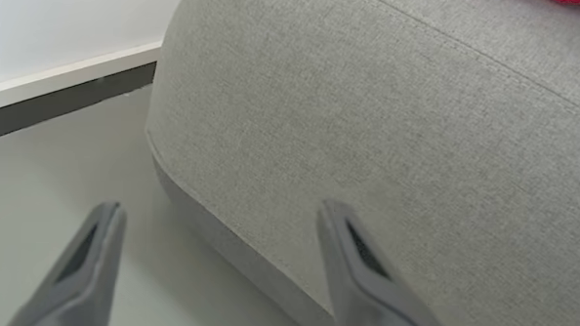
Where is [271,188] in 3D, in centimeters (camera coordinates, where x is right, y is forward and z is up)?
(-1.4, 36.7, -2.0)

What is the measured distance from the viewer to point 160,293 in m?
0.459

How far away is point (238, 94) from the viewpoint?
357 mm

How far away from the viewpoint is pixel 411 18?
31.3cm

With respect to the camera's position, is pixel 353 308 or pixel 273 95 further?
pixel 273 95

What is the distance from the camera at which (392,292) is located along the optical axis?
85 millimetres

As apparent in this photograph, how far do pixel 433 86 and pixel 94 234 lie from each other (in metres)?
0.253

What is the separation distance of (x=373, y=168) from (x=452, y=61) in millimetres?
78

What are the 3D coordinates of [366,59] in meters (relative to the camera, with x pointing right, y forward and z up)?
(0.047, 0.314, 0.066)

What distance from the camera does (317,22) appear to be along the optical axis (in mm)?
324

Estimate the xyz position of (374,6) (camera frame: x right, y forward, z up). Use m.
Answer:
(0.053, 0.319, 0.100)

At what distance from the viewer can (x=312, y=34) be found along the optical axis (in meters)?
0.325

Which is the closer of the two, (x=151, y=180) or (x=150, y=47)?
(x=151, y=180)

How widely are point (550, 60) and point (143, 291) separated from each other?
1.244 ft

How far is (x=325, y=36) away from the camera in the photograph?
322 mm

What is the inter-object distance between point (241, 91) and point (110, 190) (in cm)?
26.4

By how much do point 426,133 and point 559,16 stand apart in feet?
0.379

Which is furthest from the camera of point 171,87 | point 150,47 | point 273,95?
point 150,47

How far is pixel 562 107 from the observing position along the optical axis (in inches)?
11.32

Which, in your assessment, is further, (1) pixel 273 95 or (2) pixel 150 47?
(2) pixel 150 47

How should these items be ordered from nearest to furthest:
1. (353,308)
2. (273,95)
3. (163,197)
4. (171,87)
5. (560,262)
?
(353,308), (560,262), (273,95), (171,87), (163,197)

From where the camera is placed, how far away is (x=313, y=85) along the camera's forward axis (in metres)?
0.327

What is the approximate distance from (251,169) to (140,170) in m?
0.261
